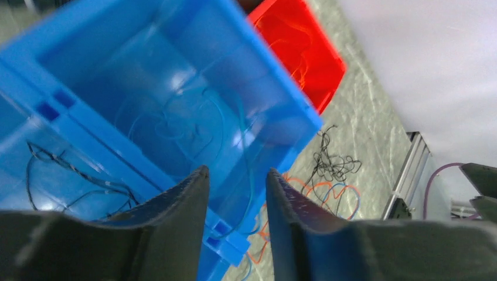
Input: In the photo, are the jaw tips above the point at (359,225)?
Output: yes
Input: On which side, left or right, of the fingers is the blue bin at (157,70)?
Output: left
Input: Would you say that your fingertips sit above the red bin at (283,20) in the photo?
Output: no
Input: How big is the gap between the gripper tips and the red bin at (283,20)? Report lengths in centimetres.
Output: about 25.8 cm
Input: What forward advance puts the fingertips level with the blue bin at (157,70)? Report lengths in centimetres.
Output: about 15.8 cm
